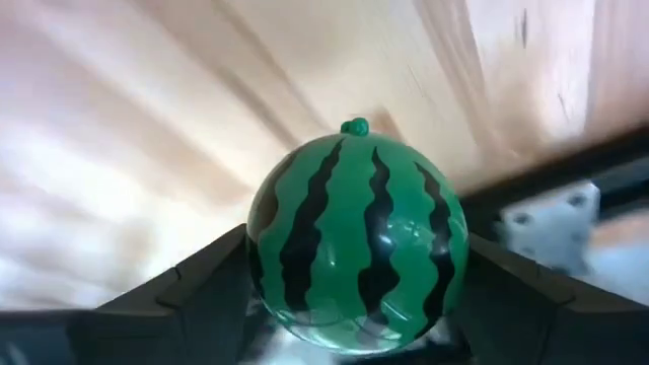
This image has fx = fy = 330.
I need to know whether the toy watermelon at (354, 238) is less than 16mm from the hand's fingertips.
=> no
